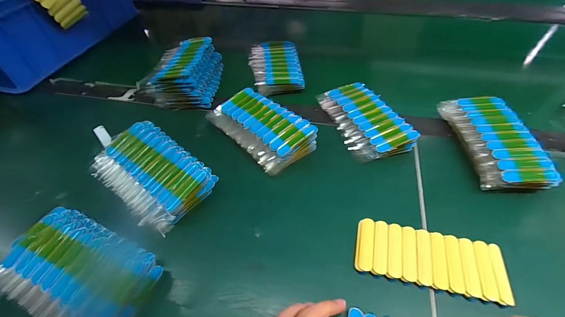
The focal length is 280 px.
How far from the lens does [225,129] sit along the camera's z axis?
0.441 m

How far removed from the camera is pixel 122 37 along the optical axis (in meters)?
0.681

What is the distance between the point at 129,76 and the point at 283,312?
69.3 centimetres

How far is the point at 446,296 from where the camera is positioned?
0.282 meters

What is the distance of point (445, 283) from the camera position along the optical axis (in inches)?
11.27

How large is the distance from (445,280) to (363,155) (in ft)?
0.585

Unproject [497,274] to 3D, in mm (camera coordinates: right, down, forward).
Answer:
(225, 121, 290)

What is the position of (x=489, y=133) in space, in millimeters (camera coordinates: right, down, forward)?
(278, -33, 371)

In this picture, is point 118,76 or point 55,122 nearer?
point 55,122

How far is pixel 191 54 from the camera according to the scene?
0.518 metres

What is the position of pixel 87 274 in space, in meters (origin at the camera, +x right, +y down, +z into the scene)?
(-0.198, 0.118, 0.288)

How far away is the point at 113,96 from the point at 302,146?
0.376m

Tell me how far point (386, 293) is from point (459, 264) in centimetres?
8.6

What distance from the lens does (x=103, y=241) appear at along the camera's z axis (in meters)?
0.317

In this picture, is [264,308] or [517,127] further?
[517,127]

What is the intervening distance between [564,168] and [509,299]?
8.86 inches

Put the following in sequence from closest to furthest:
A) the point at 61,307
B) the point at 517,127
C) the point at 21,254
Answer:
the point at 61,307
the point at 21,254
the point at 517,127

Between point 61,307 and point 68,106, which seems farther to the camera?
point 68,106

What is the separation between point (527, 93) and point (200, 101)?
5.137 feet

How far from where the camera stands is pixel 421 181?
373 millimetres

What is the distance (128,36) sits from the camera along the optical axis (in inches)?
27.29

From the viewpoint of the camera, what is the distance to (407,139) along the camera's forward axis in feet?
1.267

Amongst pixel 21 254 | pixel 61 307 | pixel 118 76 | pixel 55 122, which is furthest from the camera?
pixel 118 76
